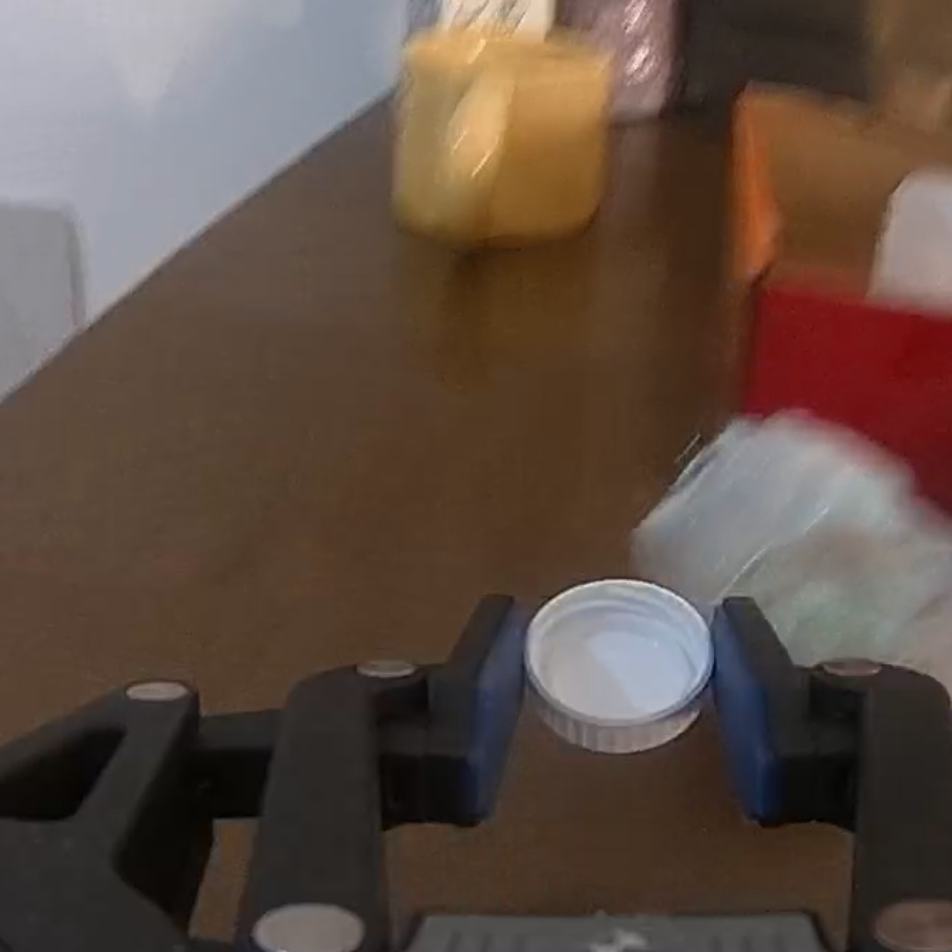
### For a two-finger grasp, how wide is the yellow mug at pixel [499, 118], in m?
0.095

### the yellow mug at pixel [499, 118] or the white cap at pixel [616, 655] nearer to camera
white cap

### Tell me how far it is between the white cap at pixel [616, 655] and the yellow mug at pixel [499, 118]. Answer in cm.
31.1

